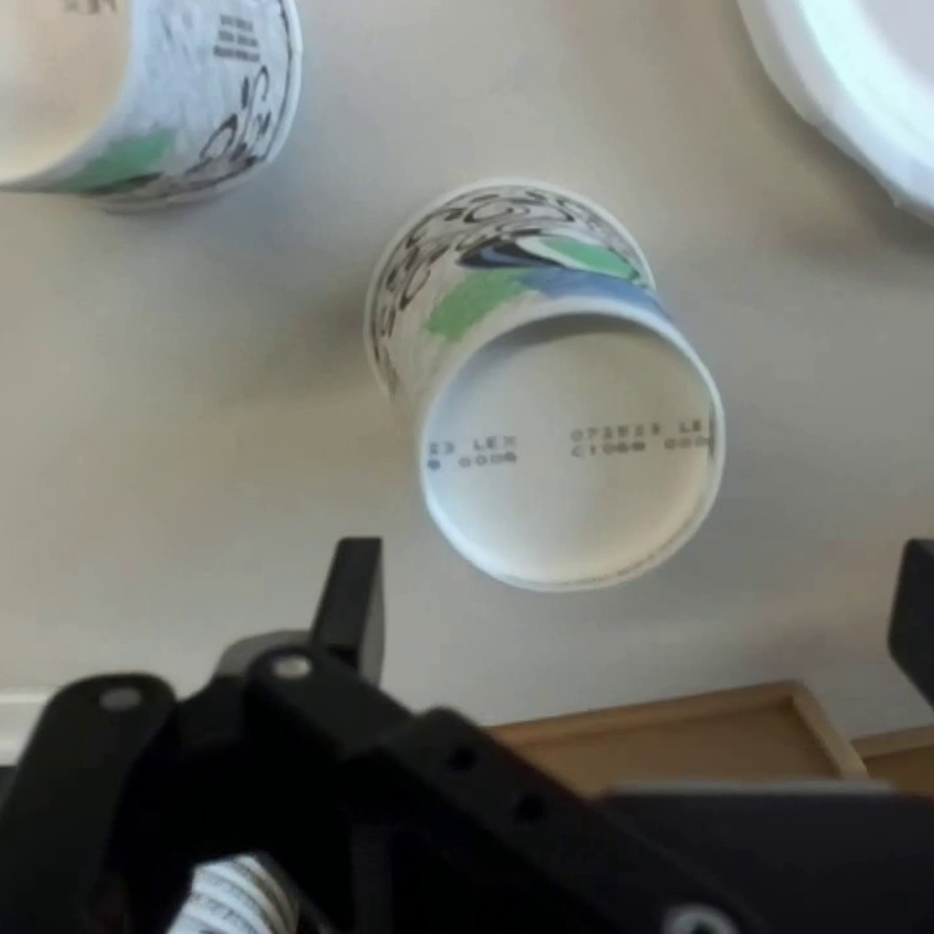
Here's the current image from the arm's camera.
The paper cup located at [540, 371] is roughly 5.0 centimetres across.
